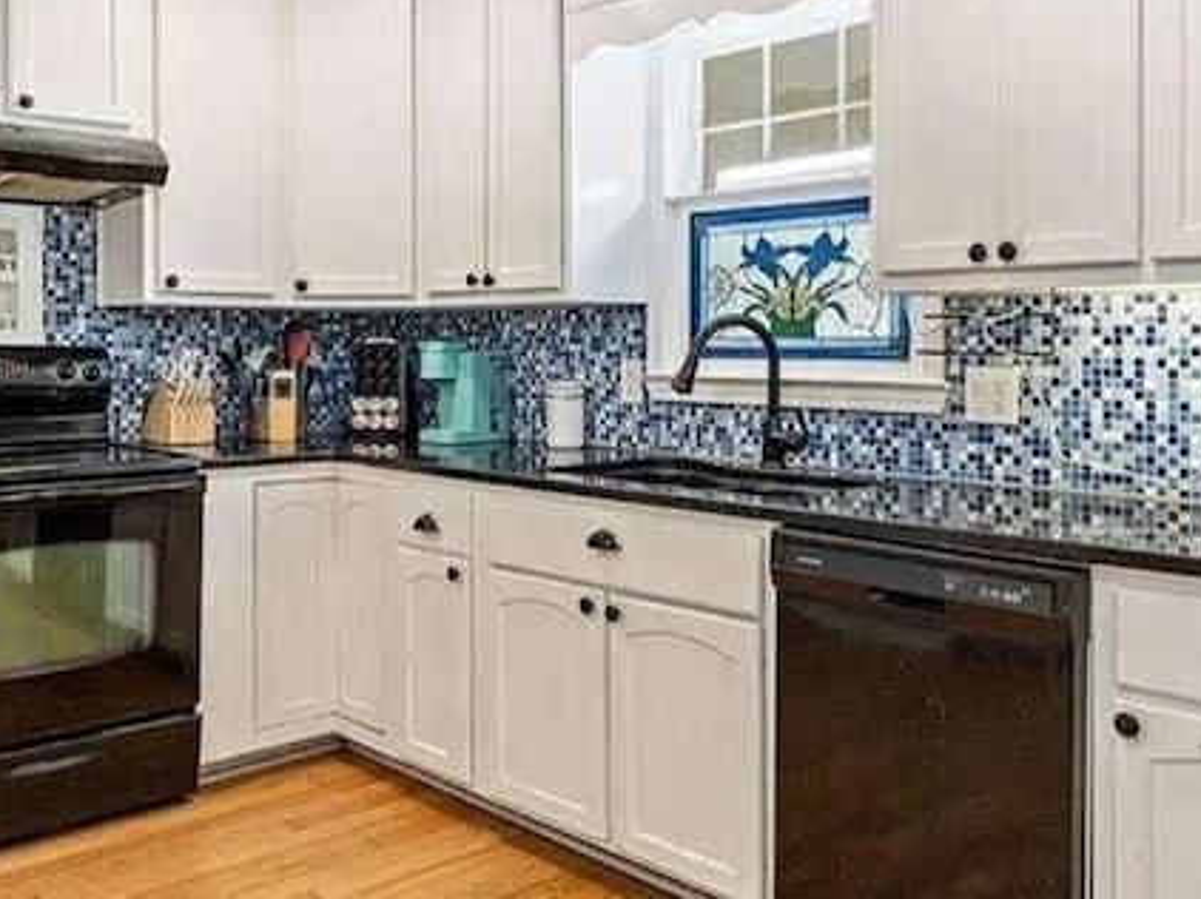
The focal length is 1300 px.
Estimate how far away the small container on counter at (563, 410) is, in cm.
312.5
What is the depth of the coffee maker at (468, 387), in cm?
324.0
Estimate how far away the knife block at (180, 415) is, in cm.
323.0
